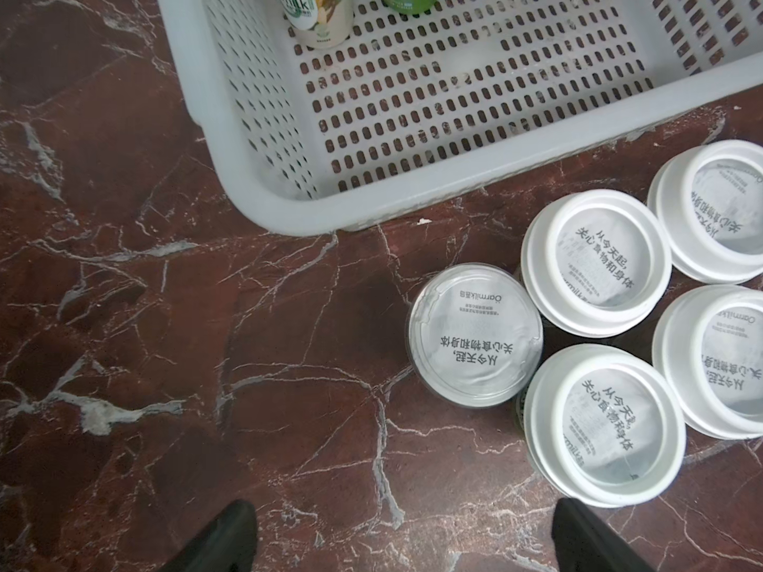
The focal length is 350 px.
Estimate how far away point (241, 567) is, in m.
0.087
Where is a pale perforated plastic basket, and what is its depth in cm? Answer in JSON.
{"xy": [458, 95], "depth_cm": 26.7}
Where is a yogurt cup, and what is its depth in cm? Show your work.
Position in the image: (475, 331)
Opposite edges: (408, 335), (542, 335)
Span in the image = 542 - 408 = 134 px
Physical span ≈ 6.9 cm
Depth = focal length × physical span / span in the image = 350 × 6.9 / 134 = 18.0 cm
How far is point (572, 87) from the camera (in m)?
0.270
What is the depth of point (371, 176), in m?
0.259
